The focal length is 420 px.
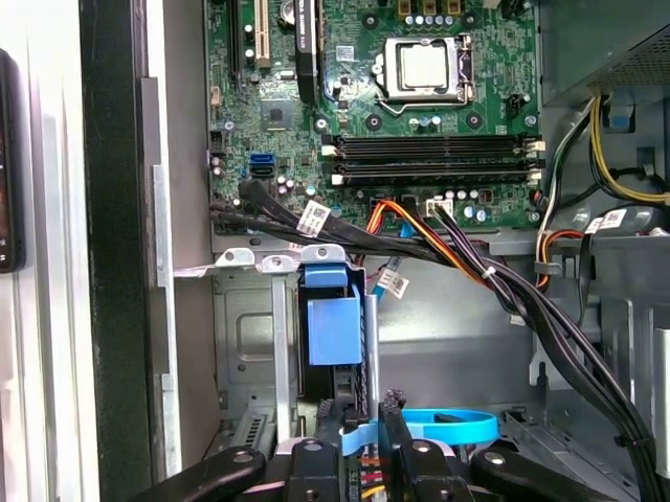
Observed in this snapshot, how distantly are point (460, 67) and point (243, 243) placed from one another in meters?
0.206

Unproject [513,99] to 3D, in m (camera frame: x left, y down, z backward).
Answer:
(-0.131, -0.114, -0.301)

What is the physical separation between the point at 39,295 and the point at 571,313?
381mm

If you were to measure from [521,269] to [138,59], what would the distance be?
0.287 meters

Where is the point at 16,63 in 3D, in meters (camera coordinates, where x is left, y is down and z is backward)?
(0.238, -0.144, -0.306)

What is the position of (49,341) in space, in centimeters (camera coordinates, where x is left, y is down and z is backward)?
(21.9, 6.6, -31.5)

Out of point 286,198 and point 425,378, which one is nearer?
point 286,198

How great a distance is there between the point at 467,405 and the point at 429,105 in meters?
0.233

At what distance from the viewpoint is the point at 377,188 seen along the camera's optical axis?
0.981 ft

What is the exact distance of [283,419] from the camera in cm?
16.6

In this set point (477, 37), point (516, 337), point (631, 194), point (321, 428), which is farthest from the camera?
point (516, 337)

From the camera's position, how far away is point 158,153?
0.487 feet

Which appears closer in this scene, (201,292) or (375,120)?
(201,292)

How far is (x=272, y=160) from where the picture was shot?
0.967 feet

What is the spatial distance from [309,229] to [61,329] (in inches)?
8.79

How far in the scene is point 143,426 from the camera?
14.4 centimetres

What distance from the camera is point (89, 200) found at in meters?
0.141

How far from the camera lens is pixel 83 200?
314 millimetres

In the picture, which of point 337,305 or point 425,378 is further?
point 425,378

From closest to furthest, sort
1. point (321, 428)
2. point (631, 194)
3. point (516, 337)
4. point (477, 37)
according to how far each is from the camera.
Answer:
point (321, 428)
point (631, 194)
point (477, 37)
point (516, 337)

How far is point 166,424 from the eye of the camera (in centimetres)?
15.0

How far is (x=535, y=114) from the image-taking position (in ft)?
1.012

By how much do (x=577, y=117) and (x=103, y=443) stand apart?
1.186 ft
